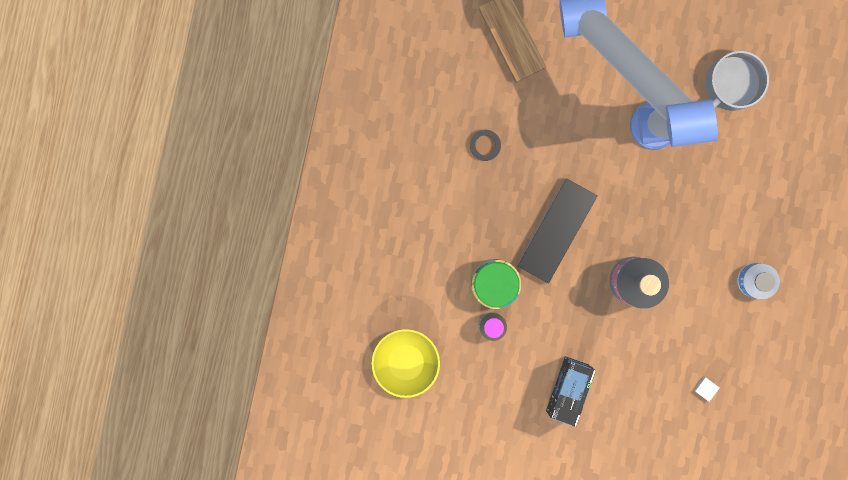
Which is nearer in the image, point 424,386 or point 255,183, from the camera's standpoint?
point 424,386

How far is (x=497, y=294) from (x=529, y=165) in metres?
0.24

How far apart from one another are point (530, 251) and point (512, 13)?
37.1 centimetres

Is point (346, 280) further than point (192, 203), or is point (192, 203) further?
point (192, 203)

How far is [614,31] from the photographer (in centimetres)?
355.5

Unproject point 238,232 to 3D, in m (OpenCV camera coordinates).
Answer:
(-0.336, -0.014, 4.578)

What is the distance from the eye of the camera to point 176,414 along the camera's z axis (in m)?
4.58

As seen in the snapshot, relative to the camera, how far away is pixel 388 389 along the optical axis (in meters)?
3.94

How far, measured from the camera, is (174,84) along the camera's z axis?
4577 mm

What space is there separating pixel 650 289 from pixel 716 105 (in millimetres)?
373

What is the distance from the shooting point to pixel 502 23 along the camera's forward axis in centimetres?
393.1

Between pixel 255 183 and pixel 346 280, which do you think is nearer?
pixel 346 280

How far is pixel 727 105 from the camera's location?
3.88 meters

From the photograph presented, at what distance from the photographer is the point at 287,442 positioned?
13.038ft

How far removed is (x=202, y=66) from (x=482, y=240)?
84.1 cm

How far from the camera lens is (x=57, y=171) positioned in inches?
180.21

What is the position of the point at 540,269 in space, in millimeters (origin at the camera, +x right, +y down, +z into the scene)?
(181, 46, 3933)
